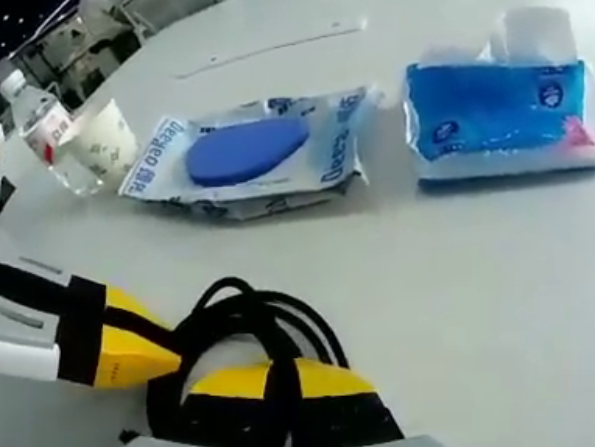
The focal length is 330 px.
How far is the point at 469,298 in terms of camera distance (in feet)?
0.48

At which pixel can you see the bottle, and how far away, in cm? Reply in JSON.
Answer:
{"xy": [47, 133], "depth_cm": 26.8}

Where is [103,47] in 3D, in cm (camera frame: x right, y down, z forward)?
(-226.0, -208.5, 298.8)

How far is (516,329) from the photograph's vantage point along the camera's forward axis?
0.413 ft

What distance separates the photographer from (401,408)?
0.13 meters

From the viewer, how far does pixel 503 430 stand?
101mm

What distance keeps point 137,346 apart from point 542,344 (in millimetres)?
194

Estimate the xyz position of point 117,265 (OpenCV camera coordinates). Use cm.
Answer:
(-15.2, 3.7, 25.0)

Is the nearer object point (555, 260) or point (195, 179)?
point (555, 260)

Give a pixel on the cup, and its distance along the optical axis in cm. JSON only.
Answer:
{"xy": [100, 145], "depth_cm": 27.0}

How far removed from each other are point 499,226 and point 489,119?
0.07 meters

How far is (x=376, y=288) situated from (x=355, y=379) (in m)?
0.07

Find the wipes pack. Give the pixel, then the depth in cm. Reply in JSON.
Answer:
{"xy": [249, 153], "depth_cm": 25.1}

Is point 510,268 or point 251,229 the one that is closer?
point 510,268

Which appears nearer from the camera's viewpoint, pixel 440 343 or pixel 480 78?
pixel 440 343

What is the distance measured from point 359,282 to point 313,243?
39mm

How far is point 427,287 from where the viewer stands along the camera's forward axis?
0.515ft

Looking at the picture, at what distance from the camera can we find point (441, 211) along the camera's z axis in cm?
18.0

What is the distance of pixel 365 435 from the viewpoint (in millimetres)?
68

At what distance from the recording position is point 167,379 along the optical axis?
0.16 meters
